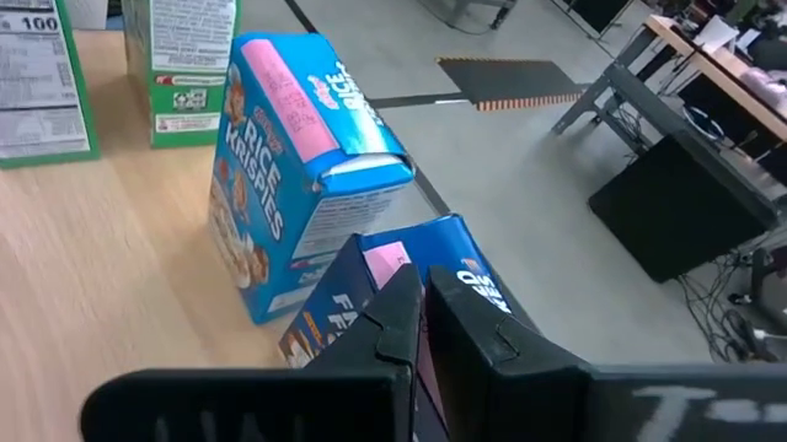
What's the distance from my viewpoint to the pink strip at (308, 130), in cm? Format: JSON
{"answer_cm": 12.5}
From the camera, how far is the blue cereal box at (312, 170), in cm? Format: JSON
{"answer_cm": 12.0}
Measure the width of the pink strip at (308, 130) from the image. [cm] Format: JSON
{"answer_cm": 1.1}
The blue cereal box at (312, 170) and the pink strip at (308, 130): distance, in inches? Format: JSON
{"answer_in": 0.6}
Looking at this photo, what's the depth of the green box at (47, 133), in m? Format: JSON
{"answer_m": 0.195}
